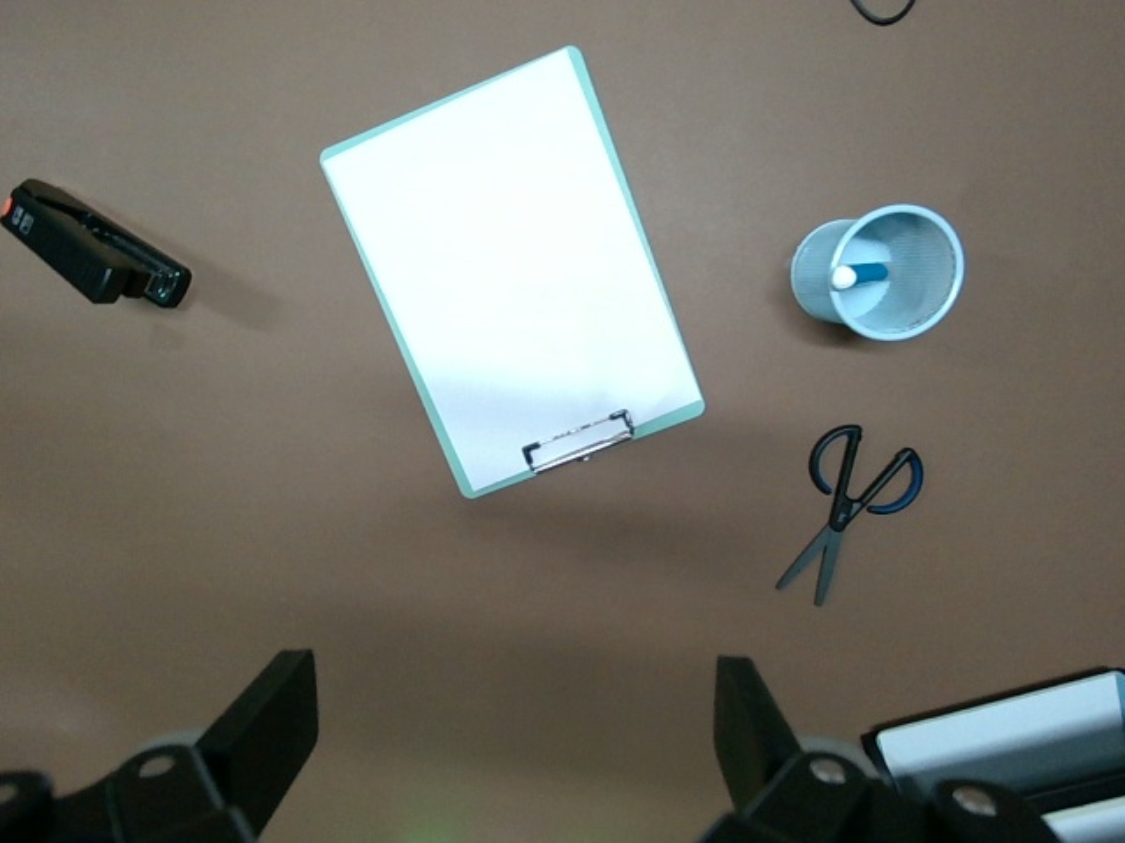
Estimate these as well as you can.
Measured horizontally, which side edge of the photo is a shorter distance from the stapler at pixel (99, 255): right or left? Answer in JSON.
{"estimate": "left"}

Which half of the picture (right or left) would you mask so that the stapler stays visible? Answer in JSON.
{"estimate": "right"}

